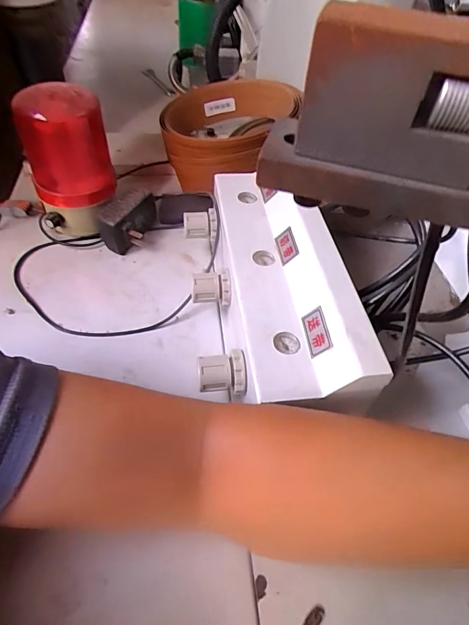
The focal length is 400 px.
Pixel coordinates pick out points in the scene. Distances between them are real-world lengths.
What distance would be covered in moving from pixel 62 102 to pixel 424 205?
0.39 metres

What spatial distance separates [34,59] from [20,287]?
0.28 m

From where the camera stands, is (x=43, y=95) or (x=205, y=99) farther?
(x=205, y=99)

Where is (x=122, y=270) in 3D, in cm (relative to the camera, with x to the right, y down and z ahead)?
(-13.3, -5.0, 47.8)

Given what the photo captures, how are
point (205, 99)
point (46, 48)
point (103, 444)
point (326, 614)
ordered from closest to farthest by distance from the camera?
1. point (103, 444)
2. point (326, 614)
3. point (46, 48)
4. point (205, 99)

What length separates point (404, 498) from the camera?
0.21m

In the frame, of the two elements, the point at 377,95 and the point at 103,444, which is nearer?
the point at 377,95

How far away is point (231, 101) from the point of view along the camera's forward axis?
65.1 cm

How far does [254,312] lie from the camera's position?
336 millimetres

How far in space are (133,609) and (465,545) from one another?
21.2 centimetres

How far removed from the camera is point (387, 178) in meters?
0.14

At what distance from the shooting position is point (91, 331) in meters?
0.41

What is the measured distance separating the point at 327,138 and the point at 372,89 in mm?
20

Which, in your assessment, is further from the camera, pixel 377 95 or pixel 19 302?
pixel 19 302

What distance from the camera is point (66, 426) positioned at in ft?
0.74

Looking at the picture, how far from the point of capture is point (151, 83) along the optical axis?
87.4cm

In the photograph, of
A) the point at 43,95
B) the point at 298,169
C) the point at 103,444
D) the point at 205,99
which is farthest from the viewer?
the point at 205,99

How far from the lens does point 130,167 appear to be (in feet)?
1.95

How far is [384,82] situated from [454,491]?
19.0cm

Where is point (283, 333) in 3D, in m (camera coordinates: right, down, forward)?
(0.040, 0.017, 0.325)

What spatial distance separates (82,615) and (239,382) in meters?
0.19

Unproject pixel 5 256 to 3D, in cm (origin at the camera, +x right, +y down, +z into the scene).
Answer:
(-26.6, -6.4, 46.3)

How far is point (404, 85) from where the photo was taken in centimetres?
11.5
